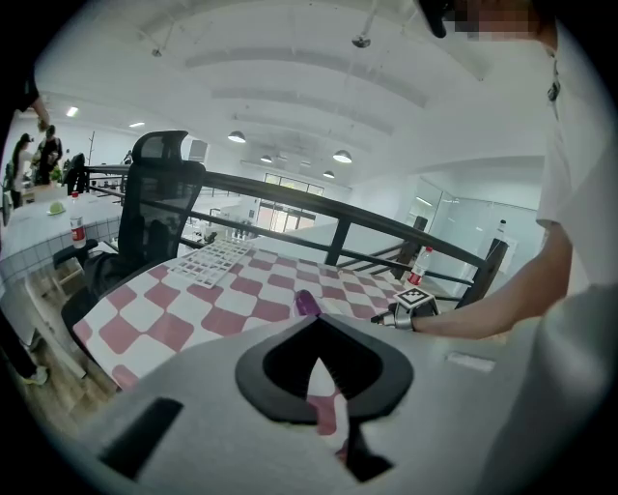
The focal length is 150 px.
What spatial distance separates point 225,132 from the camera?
12.672ft

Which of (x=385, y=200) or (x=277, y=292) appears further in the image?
(x=385, y=200)

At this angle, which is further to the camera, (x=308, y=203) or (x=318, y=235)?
(x=318, y=235)

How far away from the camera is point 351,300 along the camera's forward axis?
483mm

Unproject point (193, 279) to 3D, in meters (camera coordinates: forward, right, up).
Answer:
(0.342, -0.338, -0.093)

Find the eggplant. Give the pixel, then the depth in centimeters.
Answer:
[305,302], 34.3 centimeters

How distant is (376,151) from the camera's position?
409.5cm

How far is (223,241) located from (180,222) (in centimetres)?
21.2

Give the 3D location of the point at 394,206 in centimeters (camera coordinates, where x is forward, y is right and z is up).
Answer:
(328.7, 202.9, 101.5)

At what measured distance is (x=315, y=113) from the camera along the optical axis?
11.071 ft

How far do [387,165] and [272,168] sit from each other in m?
4.526

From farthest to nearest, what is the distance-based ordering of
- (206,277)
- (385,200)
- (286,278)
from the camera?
(385,200) > (286,278) > (206,277)

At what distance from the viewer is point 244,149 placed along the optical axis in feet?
16.480

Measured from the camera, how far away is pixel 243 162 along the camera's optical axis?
5.535 m

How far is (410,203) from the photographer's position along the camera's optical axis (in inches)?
120.32

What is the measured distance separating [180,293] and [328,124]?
5.208 meters

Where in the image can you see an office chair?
(159, 192)

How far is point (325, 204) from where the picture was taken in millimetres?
684

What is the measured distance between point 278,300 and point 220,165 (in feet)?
21.531
